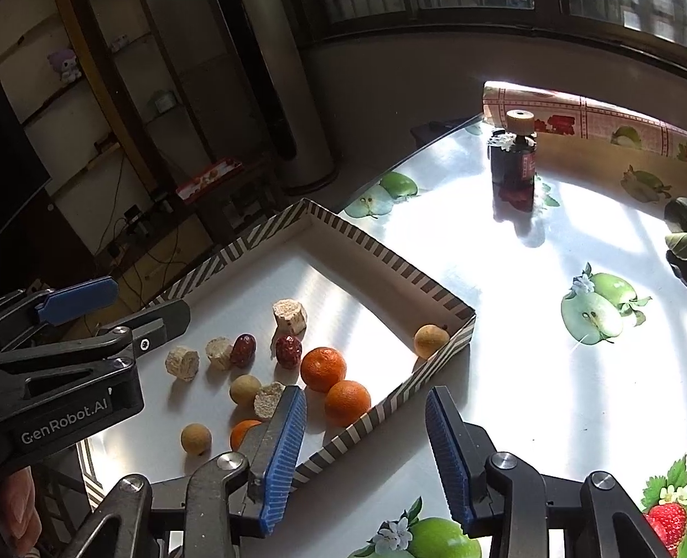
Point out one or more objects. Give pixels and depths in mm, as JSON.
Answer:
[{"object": "cork cap", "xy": [520, 121], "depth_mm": 315}, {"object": "fruit-print tablecloth", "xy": [607, 415], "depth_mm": 171}]

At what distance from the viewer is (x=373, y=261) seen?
30.0 centimetres

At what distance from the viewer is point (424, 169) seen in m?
0.413

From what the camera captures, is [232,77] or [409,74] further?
[232,77]

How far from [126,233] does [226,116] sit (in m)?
0.842

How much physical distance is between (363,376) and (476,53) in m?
1.384

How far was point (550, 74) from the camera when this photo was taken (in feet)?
2.982

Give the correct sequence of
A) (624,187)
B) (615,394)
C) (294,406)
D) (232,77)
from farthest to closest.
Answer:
(232,77), (624,187), (615,394), (294,406)

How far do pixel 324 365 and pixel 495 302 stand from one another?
0.151m

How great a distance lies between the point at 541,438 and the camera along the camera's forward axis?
17.9 cm

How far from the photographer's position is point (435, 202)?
38.0 centimetres

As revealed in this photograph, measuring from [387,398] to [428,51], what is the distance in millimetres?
1522

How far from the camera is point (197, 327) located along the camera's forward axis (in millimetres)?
314

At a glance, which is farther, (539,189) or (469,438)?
(539,189)

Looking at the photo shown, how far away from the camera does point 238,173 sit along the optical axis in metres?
1.379

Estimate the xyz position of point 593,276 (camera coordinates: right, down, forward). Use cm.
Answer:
(22.8, -0.7, 25.3)

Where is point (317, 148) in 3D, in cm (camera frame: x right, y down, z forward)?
(-16.2, -78.3, 193.6)

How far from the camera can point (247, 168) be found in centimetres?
139.3
